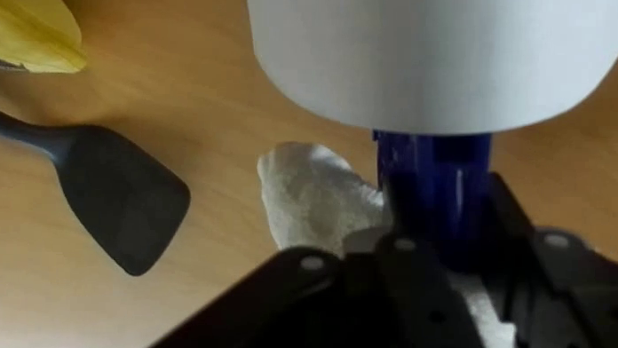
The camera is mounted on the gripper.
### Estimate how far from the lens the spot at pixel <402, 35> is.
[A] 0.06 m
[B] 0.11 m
B

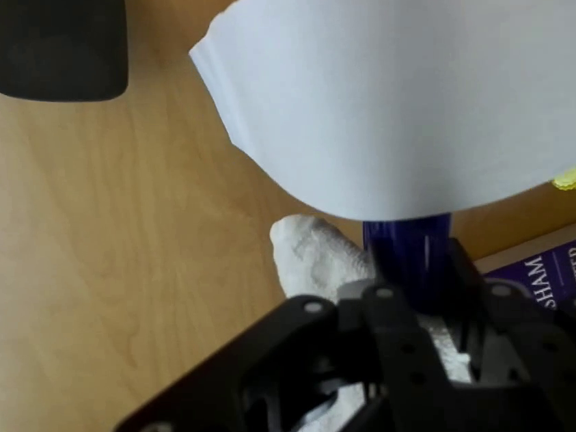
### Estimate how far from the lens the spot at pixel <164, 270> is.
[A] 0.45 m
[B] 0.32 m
A

